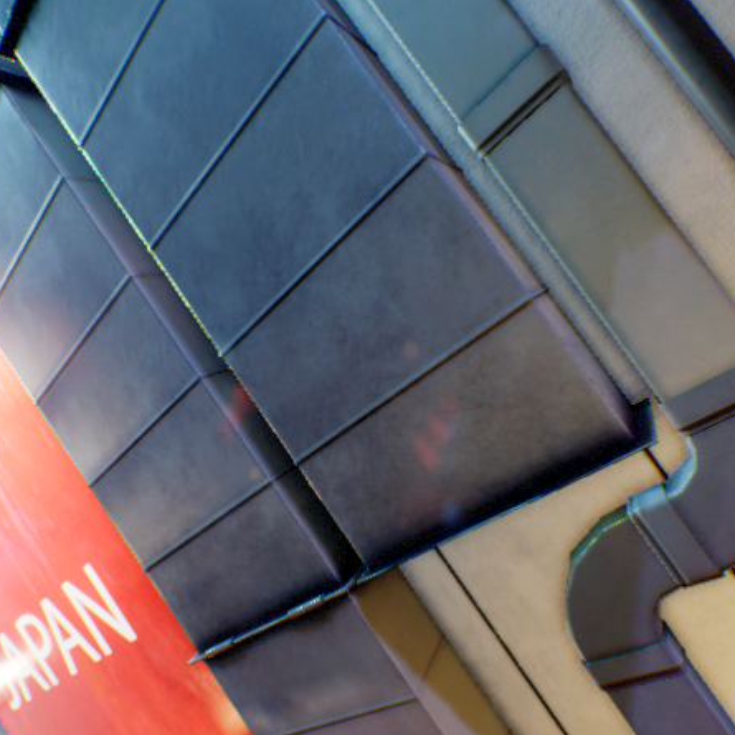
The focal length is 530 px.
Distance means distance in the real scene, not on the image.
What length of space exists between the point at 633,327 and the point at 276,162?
125cm

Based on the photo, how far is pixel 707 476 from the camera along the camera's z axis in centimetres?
173

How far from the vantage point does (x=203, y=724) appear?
2.85 metres

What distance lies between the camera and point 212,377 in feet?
6.95

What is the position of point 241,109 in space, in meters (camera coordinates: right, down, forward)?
(-0.42, -0.83, 1.79)

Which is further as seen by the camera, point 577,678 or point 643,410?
point 577,678

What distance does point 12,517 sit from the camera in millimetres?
3237

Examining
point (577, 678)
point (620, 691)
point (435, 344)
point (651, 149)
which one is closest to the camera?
point (435, 344)

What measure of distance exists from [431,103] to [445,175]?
54 cm

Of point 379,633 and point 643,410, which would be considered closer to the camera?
point 643,410

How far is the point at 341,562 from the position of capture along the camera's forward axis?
2.05m

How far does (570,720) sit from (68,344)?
9.12 ft

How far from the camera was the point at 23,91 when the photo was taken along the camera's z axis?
2278 millimetres

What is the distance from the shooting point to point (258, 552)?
2.12 m

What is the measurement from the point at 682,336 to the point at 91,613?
3462 mm

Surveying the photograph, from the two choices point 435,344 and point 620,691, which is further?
point 620,691

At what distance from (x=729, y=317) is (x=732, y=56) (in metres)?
0.73

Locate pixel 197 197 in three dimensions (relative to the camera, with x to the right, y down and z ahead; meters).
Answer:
(-0.62, -0.60, 1.92)

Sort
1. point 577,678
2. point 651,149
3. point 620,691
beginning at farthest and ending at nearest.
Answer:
point 577,678
point 620,691
point 651,149

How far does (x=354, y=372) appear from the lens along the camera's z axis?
1.80 m

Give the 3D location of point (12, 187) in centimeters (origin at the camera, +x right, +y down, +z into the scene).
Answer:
(-157, -79, 229)

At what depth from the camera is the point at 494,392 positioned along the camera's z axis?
5.33 feet

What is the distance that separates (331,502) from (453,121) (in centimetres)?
143
